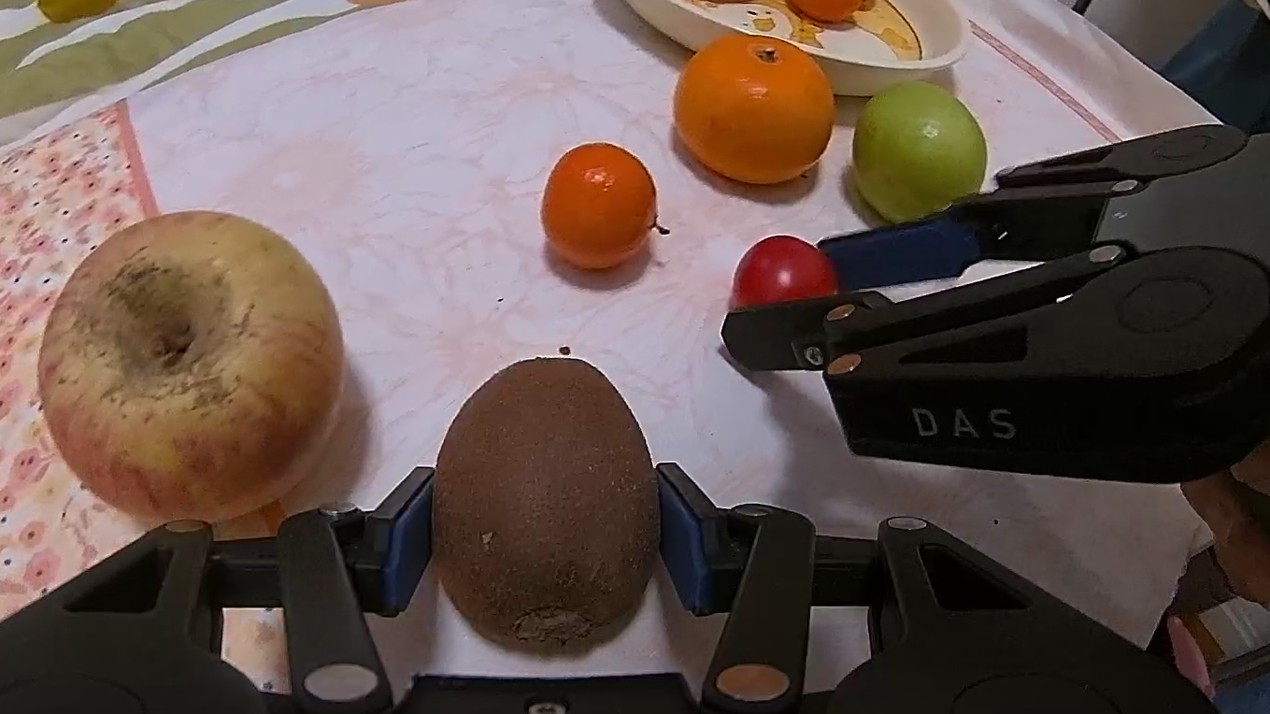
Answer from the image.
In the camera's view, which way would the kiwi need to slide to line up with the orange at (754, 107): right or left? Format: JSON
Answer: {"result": "right"}
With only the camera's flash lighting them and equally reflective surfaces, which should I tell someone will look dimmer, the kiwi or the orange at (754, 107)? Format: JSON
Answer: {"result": "the orange"}
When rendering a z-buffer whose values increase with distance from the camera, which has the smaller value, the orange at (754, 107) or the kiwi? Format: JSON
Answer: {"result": "the kiwi"}
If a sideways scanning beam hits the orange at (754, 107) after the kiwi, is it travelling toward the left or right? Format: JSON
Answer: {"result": "right"}
